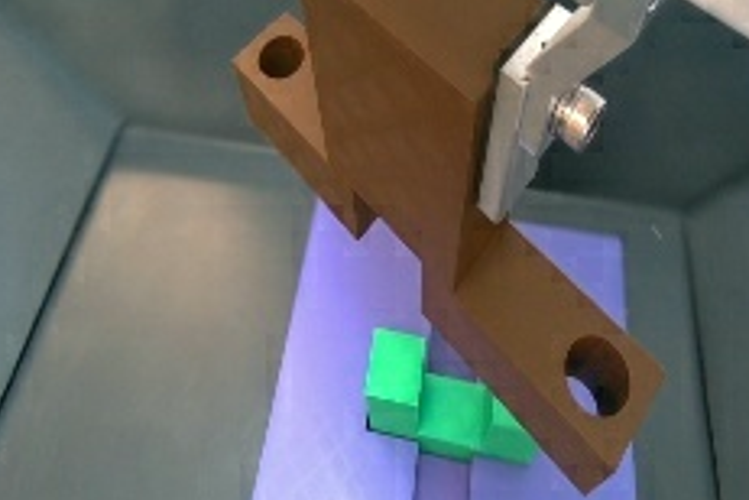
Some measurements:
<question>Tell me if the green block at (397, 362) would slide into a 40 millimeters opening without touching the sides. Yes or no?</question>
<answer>yes</answer>
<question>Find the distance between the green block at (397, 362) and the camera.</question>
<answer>approx. 0.285 meters</answer>
